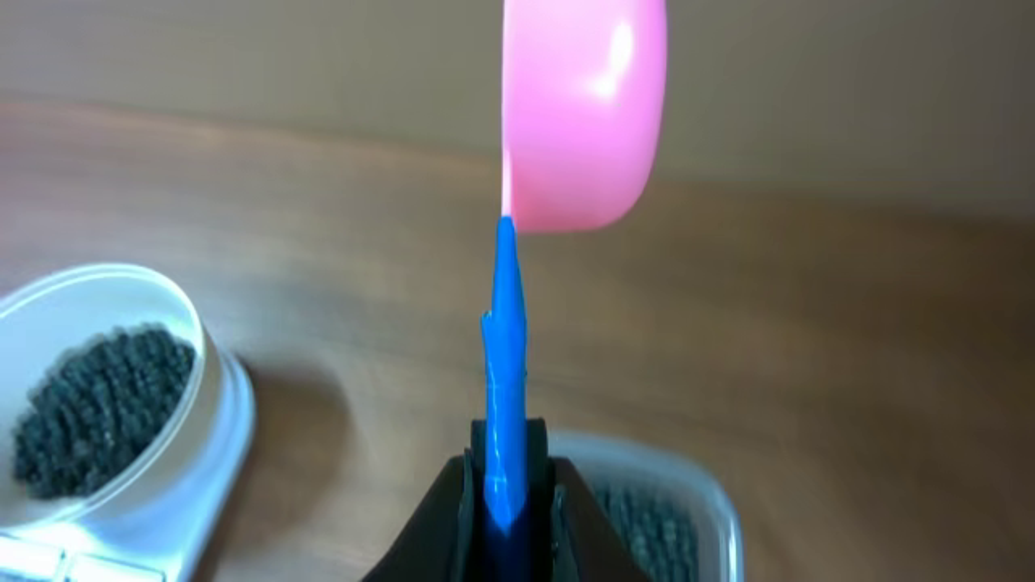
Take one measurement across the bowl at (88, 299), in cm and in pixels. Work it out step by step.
Actual span ~ 16.4 cm
Opposite edges: (110, 264), (110, 518)
Span in the image = 518 - 264 = 254 px
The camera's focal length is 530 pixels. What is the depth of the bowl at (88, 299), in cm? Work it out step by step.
Depth = focal length * actual span / span in the image = 530 * 16.4 / 254 = 34.2 cm
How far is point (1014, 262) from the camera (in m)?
0.455
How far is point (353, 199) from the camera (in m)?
0.513
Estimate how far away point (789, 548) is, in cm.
34.7
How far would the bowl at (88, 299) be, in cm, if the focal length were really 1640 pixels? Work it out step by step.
Depth = focal length * actual span / span in the image = 1640 * 16.4 / 254 = 105.9 cm
